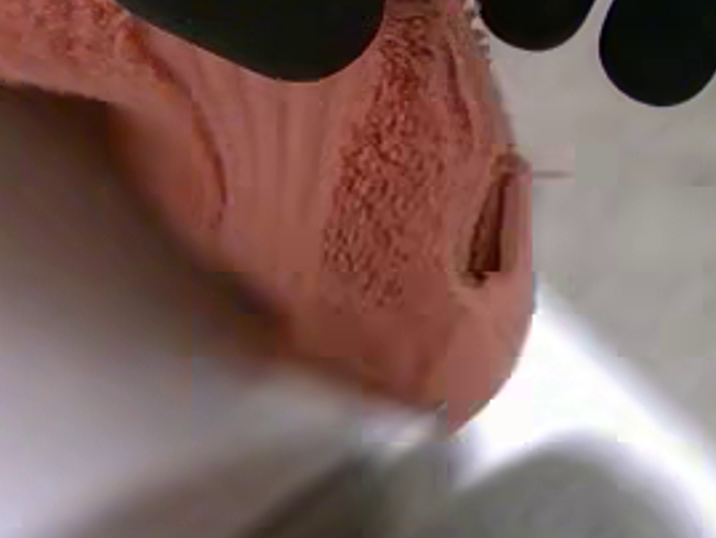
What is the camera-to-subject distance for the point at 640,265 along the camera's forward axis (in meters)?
0.551

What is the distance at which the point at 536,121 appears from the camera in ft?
1.796

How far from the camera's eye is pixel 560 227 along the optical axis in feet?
1.841

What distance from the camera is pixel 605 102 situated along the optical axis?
1.746ft

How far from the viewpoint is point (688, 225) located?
21.03 inches

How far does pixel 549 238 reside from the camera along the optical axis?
0.570 meters

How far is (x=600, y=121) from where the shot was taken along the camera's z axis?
53.4 cm

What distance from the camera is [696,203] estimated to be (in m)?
0.530

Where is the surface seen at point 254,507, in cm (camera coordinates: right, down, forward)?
(-2.6, 6.2, 29.6)

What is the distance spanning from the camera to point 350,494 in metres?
0.313
